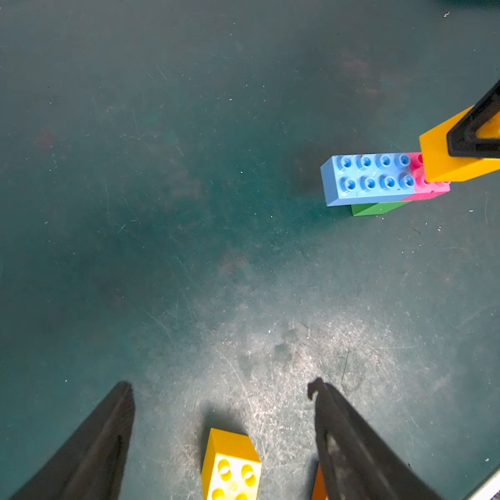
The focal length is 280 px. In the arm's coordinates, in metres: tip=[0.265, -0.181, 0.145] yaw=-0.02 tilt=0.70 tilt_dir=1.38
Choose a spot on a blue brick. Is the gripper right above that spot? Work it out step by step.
Blue brick: pixel (361, 179)
Where the gripper would land: (198, 349)
Gap right in the picture ≈ 0.113 m
Gap up in the picture ≈ 0.116 m
Picture right, in the arm's axes = (cos(yaw), sin(yaw)) = (cos(-0.02), sin(-0.02)) = (1.000, -0.020)
Picture up, in the arm's axes = (-sin(yaw), cos(yaw)) = (0.020, 1.000)
Move = gap right · picture right + gap up · picture up = 0.113 · (1.000, -0.020) + 0.116 · (0.020, 1.000) = (0.115, 0.114) m
Goal = tip + move = (0.265, -0.181) + (0.115, 0.114) = (0.380, -0.067) m
Length of the move = √(0.115² + 0.114²) = 0.162 m
Lined up (within 0.02 m)? 0.162 ≥ 0.02, so no
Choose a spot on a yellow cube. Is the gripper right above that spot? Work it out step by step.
Yellow cube: pixel (231, 469)
Where the gripper would land: (198, 349)
Gap right in the picture ≈ 0.018 m
Gap up in the picture ≈ -0.064 m
Picture right, in the arm's axes = (cos(yaw), sin(yaw)) = (cos(-0.02), sin(-0.02)) = (1.000, -0.020)
Picture up, in the arm's axes = (-sin(yaw), cos(yaw)) = (0.020, 1.000)
Move = gap right · picture right + gap up · picture up = 0.018 · (1.000, -0.020) + (-0.064) · (0.020, 1.000) = (0.017, -0.064) m
Goal = tip + move = (0.265, -0.181) + (0.017, -0.064) = (0.282, -0.245) m
Length of the move = √(0.017² + (-0.064)²) = 0.066 m
Lined up (within 0.02 m)? 0.066 ≥ 0.02, so no
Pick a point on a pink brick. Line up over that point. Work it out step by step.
Pink brick: pixel (433, 191)
Where the gripper would land: (198, 349)
Gap right in the picture ≈ 0.170 m
Gap up in the picture ≈ 0.109 m
Picture right, in the arm's axes = (cos(yaw), sin(yaw)) = (cos(-0.02), sin(-0.02)) = (1.000, -0.020)
Picture up, in the arm's axes = (-sin(yaw), cos(yaw)) = (0.020, 1.000)
Move = gap right · picture right + gap up · picture up = 0.170 · (1.000, -0.020) + 0.109 · (0.020, 1.000) = (0.172, 0.106) m
Goal = tip + move = (0.265, -0.181) + (0.172, 0.106) = (0.437, -0.075) m
Length of the move = √(0.172² + 0.106²) = 0.202 m
Lined up already (within 0.02 m)? 0.202 ≥ 0.02, so no
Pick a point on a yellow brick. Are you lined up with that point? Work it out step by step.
Yellow brick: pixel (444, 169)
Where the gripper would land: (198, 349)
Gap right in the picture ≈ 0.148 m
Gap up in the picture ≈ 0.110 m
Picture right, in the arm's axes = (cos(yaw), sin(yaw)) = (cos(-0.02), sin(-0.02)) = (1.000, -0.020)
Picture up, in the arm's axes = (-sin(yaw), cos(yaw)) = (0.020, 1.000)
Move = gap right · picture right + gap up · picture up = 0.148 · (1.000, -0.020) + 0.110 · (0.020, 1.000) = (0.150, 0.107) m
Goal = tip + move = (0.265, -0.181) + (0.150, 0.107) = (0.415, -0.074) m
Length of the move = √(0.150² + 0.107²) = 0.184 m
Lined up (within 0.02 m)? 0.184 ≥ 0.02, so no
